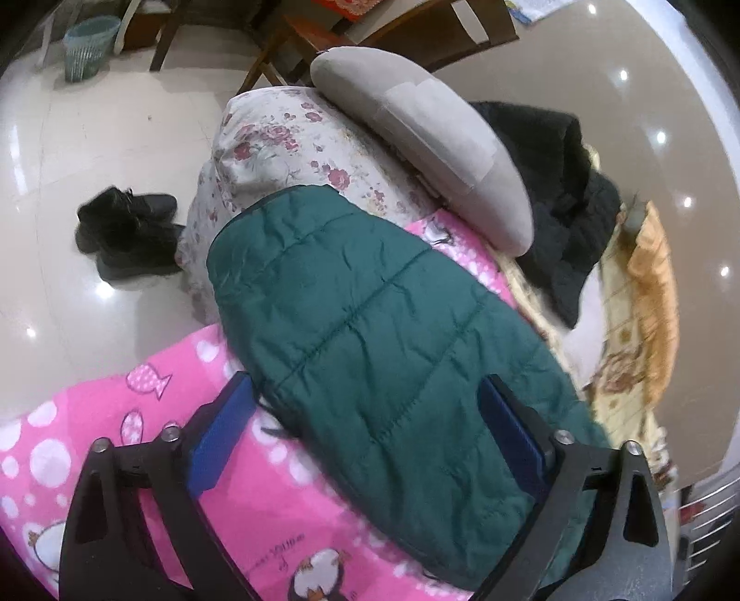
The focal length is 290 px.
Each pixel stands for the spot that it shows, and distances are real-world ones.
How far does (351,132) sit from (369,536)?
0.37 metres

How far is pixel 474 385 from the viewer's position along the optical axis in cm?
13.8

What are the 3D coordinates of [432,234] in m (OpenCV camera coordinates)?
(0.077, -0.079, 0.317)

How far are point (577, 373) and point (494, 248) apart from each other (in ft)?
1.38

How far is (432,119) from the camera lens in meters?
0.29

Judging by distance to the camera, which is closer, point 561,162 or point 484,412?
point 484,412

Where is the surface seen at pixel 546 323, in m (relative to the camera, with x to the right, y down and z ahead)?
(0.298, 0.035, 0.404)

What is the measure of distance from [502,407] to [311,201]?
15.1 centimetres

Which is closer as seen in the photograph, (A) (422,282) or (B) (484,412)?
(B) (484,412)

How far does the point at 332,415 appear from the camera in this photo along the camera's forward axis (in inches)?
4.28

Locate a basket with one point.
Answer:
[89,46]

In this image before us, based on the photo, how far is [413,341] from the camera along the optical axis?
13.3 cm

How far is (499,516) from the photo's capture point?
12.3 centimetres

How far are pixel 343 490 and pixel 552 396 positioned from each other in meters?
0.14

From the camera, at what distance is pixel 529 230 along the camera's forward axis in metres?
0.38

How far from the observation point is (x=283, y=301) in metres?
0.12

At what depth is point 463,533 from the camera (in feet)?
0.38

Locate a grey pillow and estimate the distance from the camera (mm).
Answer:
(430,138), 284 mm

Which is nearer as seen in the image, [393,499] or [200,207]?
[393,499]
